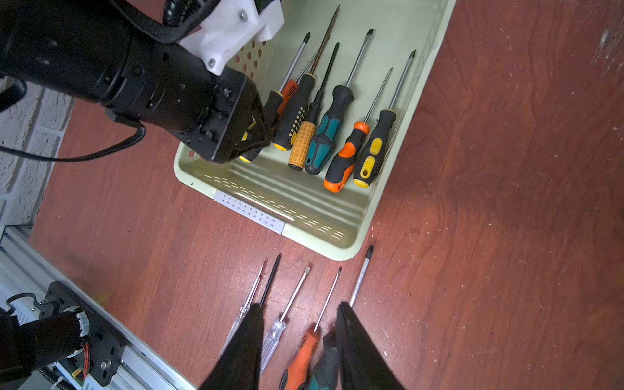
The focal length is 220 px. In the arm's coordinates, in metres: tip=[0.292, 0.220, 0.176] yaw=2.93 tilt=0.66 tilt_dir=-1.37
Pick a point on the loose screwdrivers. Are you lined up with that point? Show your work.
Loose screwdrivers: pixel (293, 296)
Where the gripper would land if lowered straight down: (347, 259)
Error right in the image ≈ -0.063 m
Error up in the image ≈ -0.044 m
Image right, in the arm's axes = (cos(yaw), sin(yaw)) = (cos(2.93), sin(2.93)) = (-0.978, 0.210)
Image up, in the arm's axes = (-sin(yaw), cos(yaw)) = (-0.210, -0.978)
Move = error right * image right + error up * image up = -0.063 * (-0.978, 0.210) + (-0.044) * (-0.210, -0.978) = (0.071, 0.030) m
Target = tip + move = (0.292, 0.220) + (0.071, 0.030) = (0.363, 0.250) m
Length of the move = sqrt(0.071^2 + 0.030^2) = 0.077 m
Lined up (within 0.02 m)? 0.077 >= 0.02, so no
